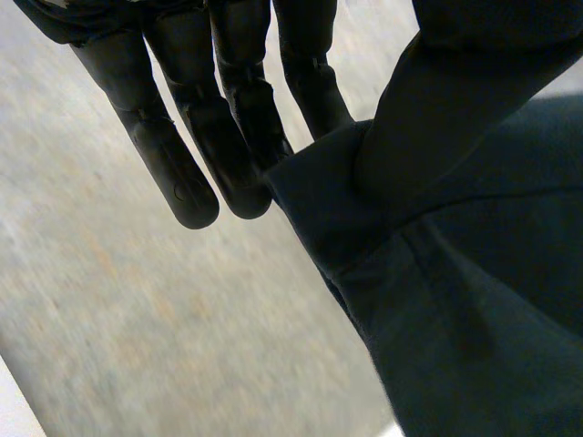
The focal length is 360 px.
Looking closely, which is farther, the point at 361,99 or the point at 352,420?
the point at 361,99

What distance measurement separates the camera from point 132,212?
2.342 feet

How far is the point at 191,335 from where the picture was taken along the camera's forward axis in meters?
0.678

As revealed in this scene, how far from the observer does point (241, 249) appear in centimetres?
73.0

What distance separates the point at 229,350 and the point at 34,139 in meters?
0.577

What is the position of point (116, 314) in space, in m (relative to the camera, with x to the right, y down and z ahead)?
(-0.330, 0.175, 0.666)

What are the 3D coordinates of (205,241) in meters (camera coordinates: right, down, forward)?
(-0.176, 0.041, 0.723)

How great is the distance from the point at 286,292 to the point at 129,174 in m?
0.402

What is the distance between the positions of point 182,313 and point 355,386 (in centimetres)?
36.7

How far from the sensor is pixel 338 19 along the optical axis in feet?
2.957

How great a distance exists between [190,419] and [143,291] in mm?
249

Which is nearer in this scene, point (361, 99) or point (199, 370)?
point (199, 370)

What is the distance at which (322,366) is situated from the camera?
700 mm

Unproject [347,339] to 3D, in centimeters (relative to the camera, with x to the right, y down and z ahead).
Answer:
(11.1, 23.7, 72.0)

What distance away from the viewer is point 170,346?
0.668 m

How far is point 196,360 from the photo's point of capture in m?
0.669

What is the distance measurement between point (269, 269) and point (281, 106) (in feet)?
1.225

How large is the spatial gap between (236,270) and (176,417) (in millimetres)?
285

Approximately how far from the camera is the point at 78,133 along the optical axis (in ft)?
2.411

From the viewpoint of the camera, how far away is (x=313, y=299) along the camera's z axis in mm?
728

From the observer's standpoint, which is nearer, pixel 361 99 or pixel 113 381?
pixel 113 381
